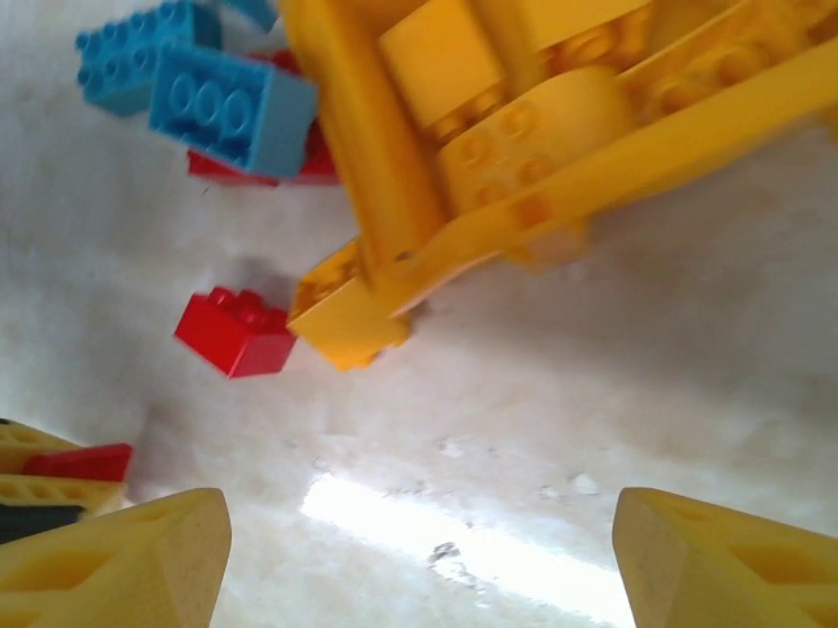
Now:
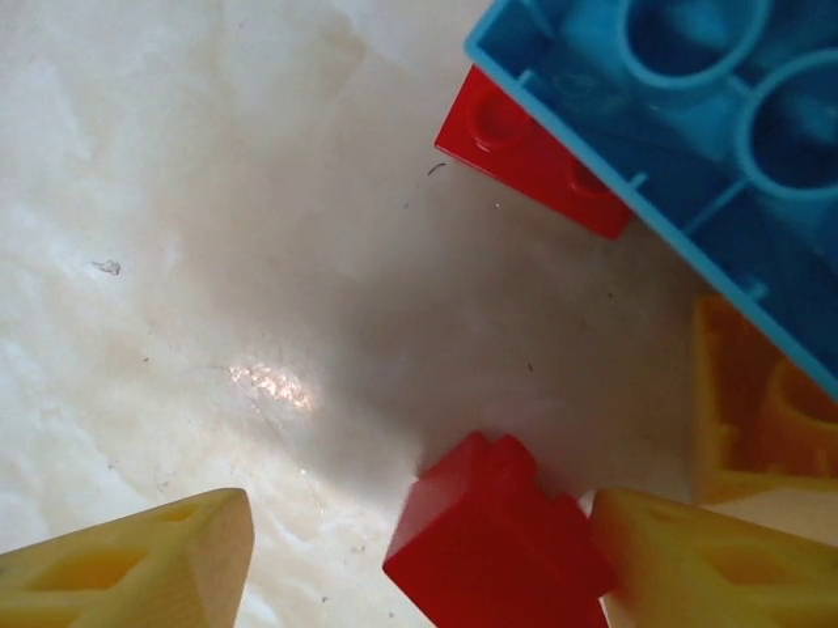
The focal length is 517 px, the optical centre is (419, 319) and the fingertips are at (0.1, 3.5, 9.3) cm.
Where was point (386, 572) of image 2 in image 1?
[178, 336]
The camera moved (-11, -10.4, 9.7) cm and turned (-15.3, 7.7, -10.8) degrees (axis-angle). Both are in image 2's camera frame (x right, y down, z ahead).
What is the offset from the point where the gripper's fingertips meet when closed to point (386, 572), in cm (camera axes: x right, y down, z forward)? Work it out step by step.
In image 1: (178, 336)
Lens distortion: small
With the camera's turn undone = (178, 336) rotated by (15.3, -7.7, 10.8) degrees = (90, 133)
Shift in y = 133 − 572 = -439 px
Pixels from centre = 133 − 319 = -186 px
Depth = (focal length × move down − pixels from centre × move ahead) ÷ shift = (517 × (-10.4) − (-186) × 9.7) ÷ (-439) = (-5376.8 − (-1804.2)) ÷ (-439) = -3572.6 ÷ (-439) = 8.1 cm
Right of the camera = (x − centre x) × depth ÷ focal length = (386 − 419) × 8.1 ÷ 517 = -0.5 cm
Down from the camera = (y − centre y) × depth ÷ focal length = (572 − 319) × 8.1 ÷ 517 = 4.0 cm
Offset = (right, down, depth) − fingertips = (-0.5, 4.0, 8.1) − (0.1, 3.5, 9.3) = (-0.6, 0.5, -1.2) cm
Between the fingers? yes
